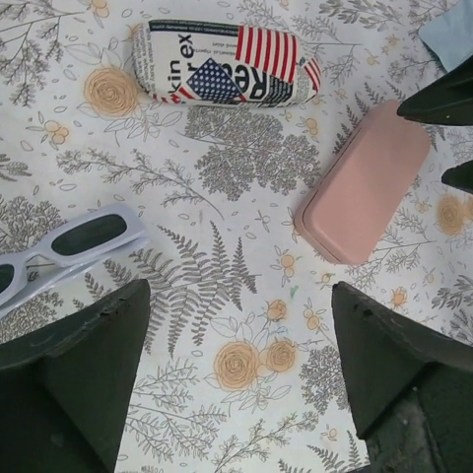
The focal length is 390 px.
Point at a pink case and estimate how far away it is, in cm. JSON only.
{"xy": [344, 216], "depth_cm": 33.1}
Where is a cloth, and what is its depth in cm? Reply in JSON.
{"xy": [457, 33], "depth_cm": 44.3}
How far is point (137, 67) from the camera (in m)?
0.28
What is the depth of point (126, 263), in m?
0.29
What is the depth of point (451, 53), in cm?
43.3
